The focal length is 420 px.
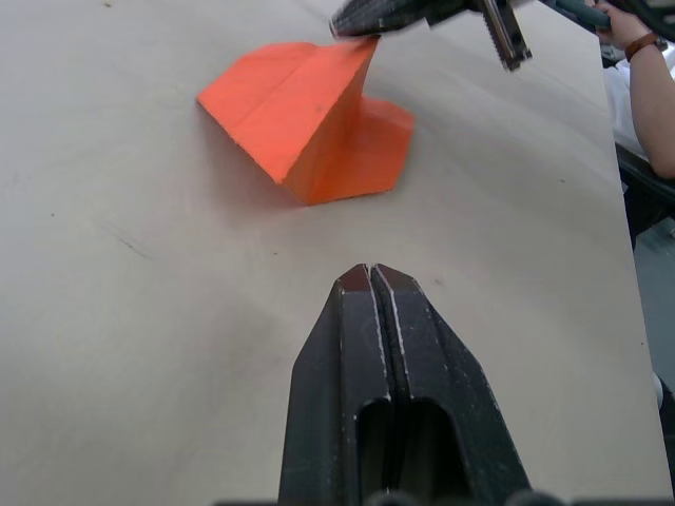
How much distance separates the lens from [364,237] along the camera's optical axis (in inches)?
7.23

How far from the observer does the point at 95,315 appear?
0.417 ft

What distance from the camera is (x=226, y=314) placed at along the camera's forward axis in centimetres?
14.1

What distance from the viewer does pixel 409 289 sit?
7.6 cm

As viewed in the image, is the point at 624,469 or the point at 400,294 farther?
the point at 624,469

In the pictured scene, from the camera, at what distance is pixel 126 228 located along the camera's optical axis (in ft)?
0.49

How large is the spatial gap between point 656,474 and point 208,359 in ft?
0.57

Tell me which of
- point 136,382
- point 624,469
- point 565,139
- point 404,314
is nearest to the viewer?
point 404,314

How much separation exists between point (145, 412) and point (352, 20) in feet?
0.64

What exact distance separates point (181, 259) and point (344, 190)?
0.08 meters

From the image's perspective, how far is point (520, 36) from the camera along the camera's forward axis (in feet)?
0.66

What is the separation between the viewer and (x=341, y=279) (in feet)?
0.27

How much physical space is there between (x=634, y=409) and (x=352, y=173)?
163 mm

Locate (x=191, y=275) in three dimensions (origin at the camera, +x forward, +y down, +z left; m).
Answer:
(0.146, 0.008, 0.051)

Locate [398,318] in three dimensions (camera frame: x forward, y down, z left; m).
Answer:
(0.069, 0.011, -0.010)

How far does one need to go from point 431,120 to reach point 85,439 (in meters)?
0.24

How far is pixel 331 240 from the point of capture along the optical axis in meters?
0.18

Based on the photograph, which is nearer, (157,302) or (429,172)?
(157,302)

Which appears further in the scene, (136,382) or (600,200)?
(600,200)

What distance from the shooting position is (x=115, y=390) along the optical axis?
0.12 metres

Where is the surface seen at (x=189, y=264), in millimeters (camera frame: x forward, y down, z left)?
(149, 4, 53)

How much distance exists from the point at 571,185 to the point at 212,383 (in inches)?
10.58

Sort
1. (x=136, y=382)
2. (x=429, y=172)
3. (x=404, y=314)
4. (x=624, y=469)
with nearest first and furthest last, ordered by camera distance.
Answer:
(x=404, y=314) → (x=136, y=382) → (x=624, y=469) → (x=429, y=172)
